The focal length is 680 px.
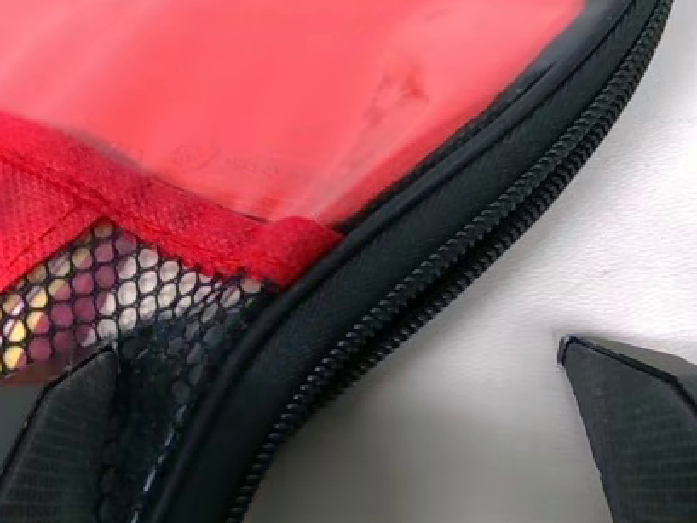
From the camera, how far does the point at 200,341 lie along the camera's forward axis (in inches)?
3.63

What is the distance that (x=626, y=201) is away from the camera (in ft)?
0.377

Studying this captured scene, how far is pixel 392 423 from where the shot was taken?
104mm

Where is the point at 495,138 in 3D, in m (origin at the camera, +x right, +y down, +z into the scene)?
(0.020, -0.017, 0.099)

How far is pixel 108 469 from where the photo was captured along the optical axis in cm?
8.6

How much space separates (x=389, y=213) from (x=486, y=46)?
0.111 feet

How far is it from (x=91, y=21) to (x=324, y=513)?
104 mm

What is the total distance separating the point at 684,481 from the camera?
0.076 meters

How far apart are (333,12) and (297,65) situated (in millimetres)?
13

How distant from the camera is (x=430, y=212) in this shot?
0.309 feet

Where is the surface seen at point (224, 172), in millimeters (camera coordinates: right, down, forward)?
(-20, -14, 107)

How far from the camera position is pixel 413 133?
0.331 feet

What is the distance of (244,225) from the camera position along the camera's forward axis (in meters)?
0.099

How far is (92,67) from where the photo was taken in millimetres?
124

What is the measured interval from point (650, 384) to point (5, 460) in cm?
7.2

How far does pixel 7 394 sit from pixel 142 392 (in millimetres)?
23

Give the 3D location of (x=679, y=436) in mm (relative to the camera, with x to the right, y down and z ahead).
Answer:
(36, 19, 77)

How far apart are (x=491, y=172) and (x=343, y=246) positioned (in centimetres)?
2.4
